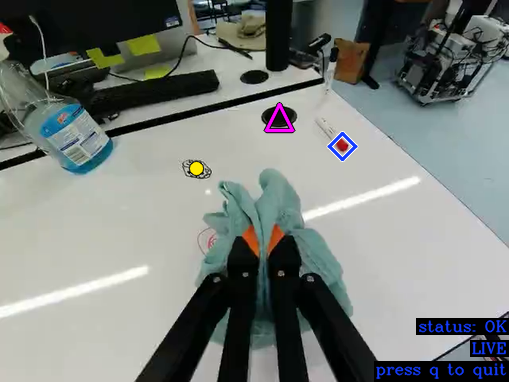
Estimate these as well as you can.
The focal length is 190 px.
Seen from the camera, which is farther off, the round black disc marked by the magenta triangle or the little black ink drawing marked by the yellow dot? The round black disc.
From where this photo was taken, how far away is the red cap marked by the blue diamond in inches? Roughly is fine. 15 in.
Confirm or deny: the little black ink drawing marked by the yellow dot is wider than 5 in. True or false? False.
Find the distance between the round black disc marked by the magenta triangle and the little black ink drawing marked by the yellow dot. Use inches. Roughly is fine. 10 in.
